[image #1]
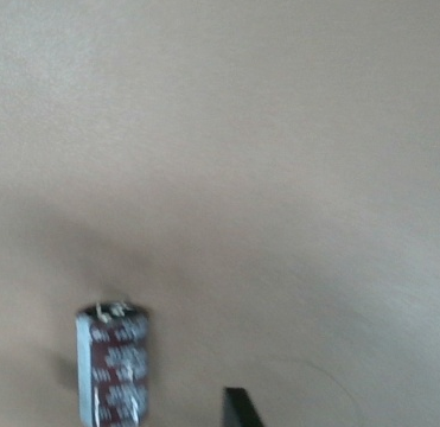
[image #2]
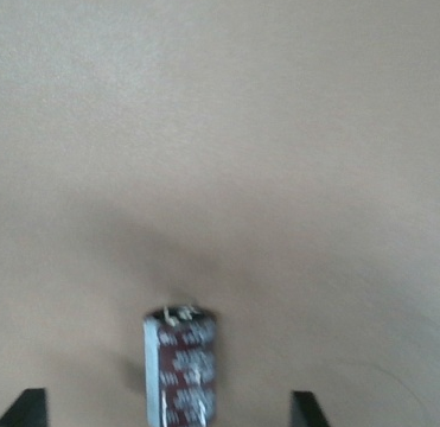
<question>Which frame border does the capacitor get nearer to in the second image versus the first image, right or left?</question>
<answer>right</answer>
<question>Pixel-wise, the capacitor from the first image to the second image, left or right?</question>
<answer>right</answer>
